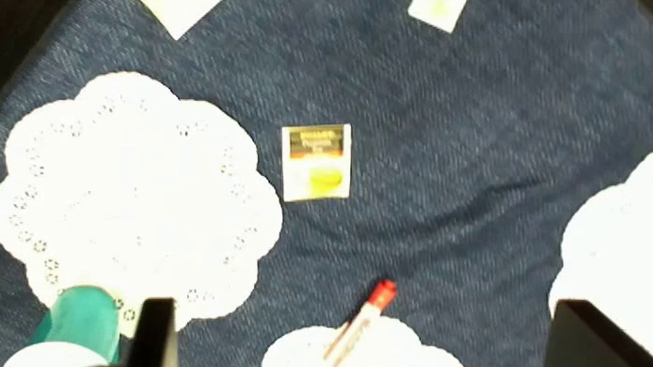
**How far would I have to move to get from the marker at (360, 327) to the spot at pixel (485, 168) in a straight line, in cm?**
18.0 centimetres.

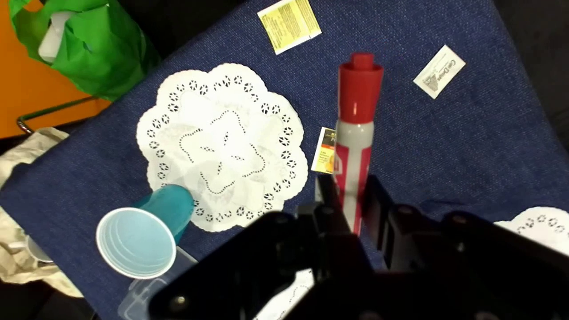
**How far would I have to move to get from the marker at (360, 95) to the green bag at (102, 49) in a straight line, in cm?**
98.2 centimetres.

